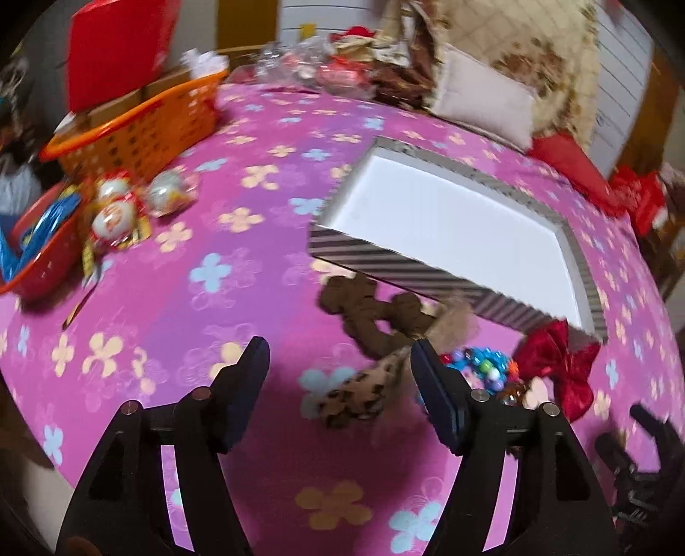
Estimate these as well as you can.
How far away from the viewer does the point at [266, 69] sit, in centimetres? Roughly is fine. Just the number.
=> 56
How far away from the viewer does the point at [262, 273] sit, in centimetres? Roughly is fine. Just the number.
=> 21
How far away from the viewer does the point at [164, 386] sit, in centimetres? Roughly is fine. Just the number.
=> 14
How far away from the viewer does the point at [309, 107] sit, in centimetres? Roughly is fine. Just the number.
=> 50
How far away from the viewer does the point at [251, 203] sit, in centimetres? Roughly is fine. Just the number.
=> 26
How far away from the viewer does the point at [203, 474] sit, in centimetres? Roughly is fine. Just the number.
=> 4
